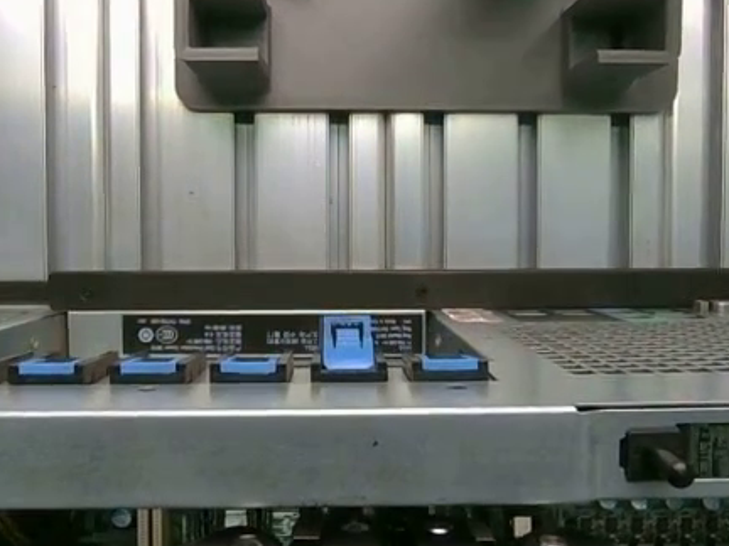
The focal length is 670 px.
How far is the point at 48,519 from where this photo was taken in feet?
0.69

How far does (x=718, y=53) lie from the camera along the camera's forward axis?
28.2 centimetres

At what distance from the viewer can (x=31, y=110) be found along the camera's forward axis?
27.1 cm

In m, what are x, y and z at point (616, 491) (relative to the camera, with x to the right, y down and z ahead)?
(0.043, 0.038, 0.116)

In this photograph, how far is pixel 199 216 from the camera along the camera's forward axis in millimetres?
275

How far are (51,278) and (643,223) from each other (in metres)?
0.24

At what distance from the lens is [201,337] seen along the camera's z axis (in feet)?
0.86

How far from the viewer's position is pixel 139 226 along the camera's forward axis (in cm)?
27.4

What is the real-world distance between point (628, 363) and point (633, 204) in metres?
0.15

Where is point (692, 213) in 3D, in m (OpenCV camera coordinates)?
(0.139, -0.025, 0.283)

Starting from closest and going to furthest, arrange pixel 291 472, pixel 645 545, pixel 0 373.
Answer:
pixel 291 472 → pixel 0 373 → pixel 645 545

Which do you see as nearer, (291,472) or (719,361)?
(291,472)

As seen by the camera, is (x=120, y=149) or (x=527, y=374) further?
(x=120, y=149)

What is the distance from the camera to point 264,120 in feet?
0.91

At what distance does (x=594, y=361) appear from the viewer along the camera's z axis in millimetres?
154

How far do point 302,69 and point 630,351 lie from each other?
0.17 metres

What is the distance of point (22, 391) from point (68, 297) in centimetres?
14.7

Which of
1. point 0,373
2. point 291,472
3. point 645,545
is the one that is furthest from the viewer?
point 645,545

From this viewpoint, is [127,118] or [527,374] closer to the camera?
[527,374]

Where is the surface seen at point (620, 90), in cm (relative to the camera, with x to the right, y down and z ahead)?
(10.5, -7.5, 27.3)

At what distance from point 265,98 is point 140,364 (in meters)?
0.17

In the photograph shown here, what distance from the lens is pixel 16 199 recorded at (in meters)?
0.27

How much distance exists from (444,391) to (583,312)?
0.15 m
